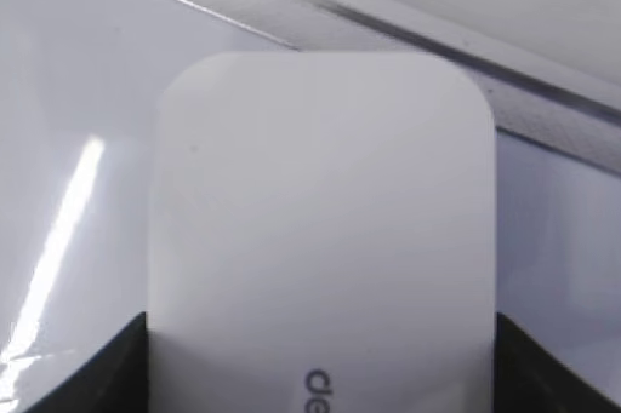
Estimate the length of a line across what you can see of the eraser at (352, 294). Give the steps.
True size ≈ 5.9 cm
Endpoints: (150, 291), (494, 297)
Apparent size = √((494 - 150)² + (297 - 291)²) = 344 px
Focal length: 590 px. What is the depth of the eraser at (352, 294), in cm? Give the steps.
Depth = focal length · true size / apparent size = 590 · 5.9 / 344 = 10.1 cm
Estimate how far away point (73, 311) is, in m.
0.160
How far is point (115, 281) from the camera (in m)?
0.157
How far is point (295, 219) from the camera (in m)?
0.103
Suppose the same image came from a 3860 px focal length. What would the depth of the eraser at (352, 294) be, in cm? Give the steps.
Depth = focal length · true size / apparent size = 3860 · 5.9 / 344 = 66.2 cm
